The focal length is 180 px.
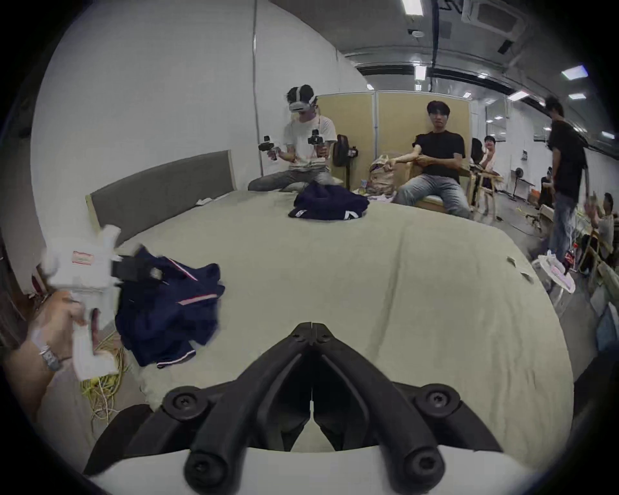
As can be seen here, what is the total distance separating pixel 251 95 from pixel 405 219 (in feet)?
6.049

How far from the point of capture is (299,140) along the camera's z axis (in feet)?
4.379

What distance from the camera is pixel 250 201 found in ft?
3.697

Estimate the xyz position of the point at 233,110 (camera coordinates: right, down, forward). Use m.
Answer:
(-0.700, -1.263, 1.278)

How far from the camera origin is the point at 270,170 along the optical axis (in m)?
1.905

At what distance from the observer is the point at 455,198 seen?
944 mm

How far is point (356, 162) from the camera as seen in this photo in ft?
5.989

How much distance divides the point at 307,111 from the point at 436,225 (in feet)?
3.992

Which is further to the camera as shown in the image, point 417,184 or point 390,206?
point 417,184

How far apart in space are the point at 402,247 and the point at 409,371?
391mm

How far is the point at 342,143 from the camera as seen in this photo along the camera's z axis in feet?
5.261

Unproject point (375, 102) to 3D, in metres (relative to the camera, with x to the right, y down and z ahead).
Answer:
(0.678, -1.505, 1.429)

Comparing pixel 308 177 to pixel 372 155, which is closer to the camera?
pixel 308 177

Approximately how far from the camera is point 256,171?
1758 millimetres

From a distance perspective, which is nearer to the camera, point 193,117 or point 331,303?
point 331,303

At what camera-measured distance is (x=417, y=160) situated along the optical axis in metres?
1.259

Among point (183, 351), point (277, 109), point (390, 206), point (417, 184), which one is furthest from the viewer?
point (277, 109)

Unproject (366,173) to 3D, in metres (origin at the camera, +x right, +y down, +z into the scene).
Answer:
(0.613, -0.805, 1.829)

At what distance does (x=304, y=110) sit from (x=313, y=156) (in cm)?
38.0

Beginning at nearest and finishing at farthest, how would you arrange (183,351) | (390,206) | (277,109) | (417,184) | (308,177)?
1. (183,351)
2. (390,206)
3. (417,184)
4. (308,177)
5. (277,109)

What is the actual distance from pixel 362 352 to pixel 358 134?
203.6cm

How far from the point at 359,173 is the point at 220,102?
1566 millimetres

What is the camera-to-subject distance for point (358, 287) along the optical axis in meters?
0.396
